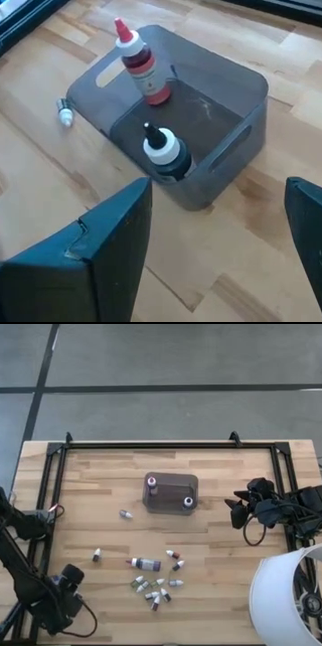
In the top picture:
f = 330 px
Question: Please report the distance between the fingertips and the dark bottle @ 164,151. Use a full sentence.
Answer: Measured at the fingertips, my distance to the dark bottle @ 164,151 is 0.157 m.

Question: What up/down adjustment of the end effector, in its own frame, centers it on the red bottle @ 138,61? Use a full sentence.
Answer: In the gripper's frame, the red bottle @ 138,61's up/down displacement from the approach line is 0.009 m up.

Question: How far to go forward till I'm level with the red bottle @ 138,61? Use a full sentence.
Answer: The along-axis distance from the fingertips to the red bottle @ 138,61 works out to 0.276 m.

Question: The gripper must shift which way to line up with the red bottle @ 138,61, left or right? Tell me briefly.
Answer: Measured against the claw, the red bottle @ 138,61 lies left.

